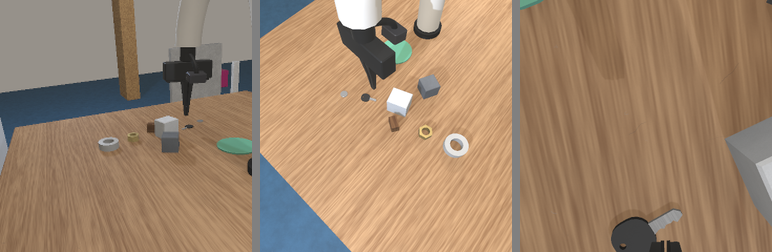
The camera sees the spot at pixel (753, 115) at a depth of 6.4 inches.
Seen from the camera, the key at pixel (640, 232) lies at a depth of 6.8 inches.
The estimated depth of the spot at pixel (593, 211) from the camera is 6.8 inches.
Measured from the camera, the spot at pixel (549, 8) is 6.2 inches away.
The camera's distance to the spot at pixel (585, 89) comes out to 6.4 inches.
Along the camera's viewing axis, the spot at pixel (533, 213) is 6.9 inches out.
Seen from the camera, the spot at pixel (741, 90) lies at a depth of 6.3 inches.
